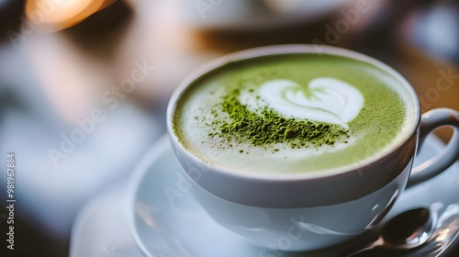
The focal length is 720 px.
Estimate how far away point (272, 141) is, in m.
0.250
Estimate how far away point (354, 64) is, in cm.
29.6
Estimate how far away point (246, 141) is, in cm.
25.2
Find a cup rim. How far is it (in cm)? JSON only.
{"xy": [291, 51], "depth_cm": 31.1}
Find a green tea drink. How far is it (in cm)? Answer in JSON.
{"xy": [291, 114], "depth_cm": 26.8}
